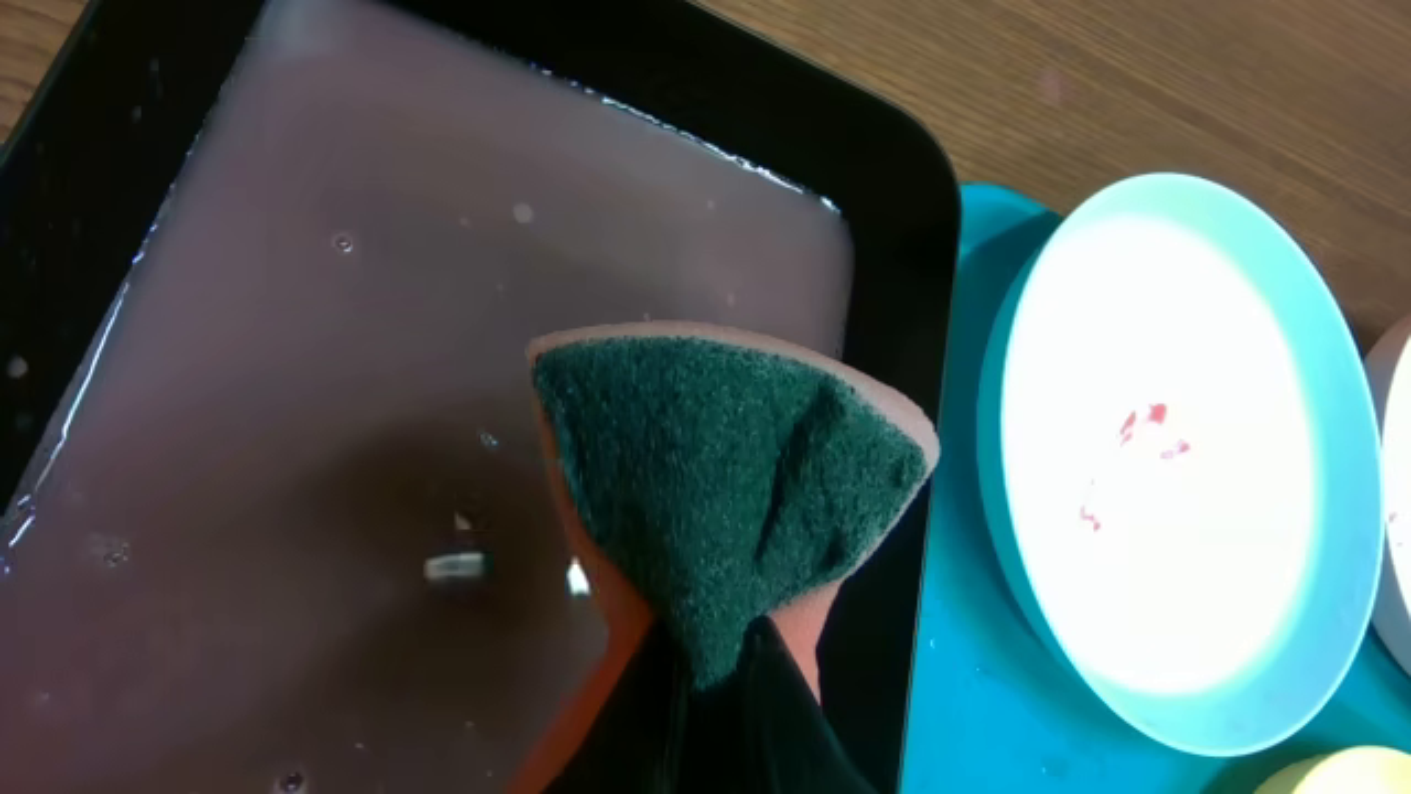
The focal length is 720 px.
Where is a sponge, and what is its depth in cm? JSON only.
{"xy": [746, 459], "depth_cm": 8.5}
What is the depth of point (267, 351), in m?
0.157
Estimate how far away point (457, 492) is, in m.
0.166
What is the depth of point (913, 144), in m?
0.194
